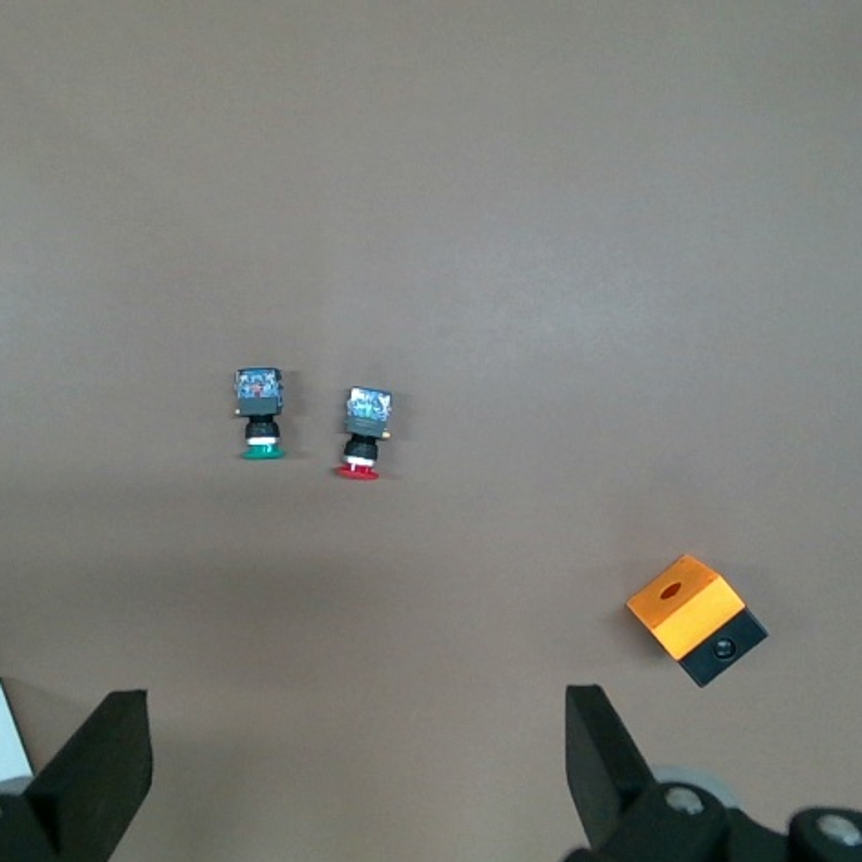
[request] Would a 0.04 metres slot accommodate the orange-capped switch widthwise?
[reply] No
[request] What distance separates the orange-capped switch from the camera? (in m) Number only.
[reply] 0.567
